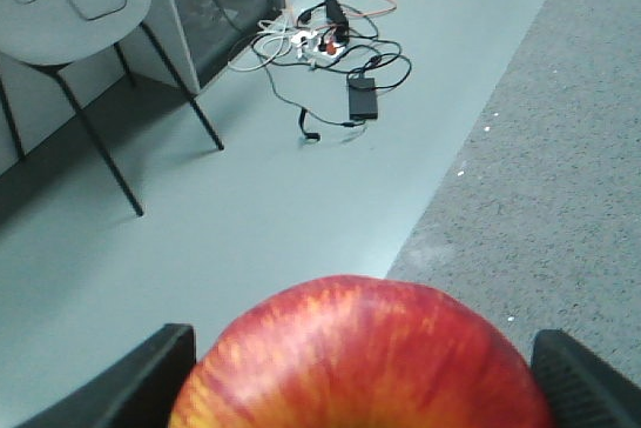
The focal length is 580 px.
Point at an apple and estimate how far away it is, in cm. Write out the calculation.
Position in the image: (359, 400)
Edges: (177, 399), (544, 399)
Size in pixels = 544 - 177 = 367 px
Real size ~ 6.2 cm
Depth = focal length * real size / size in pixels = 580 * 6.2 / 367 = 9.8 cm
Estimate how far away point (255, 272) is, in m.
1.652
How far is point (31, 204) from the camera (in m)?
1.825
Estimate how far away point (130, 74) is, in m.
2.171
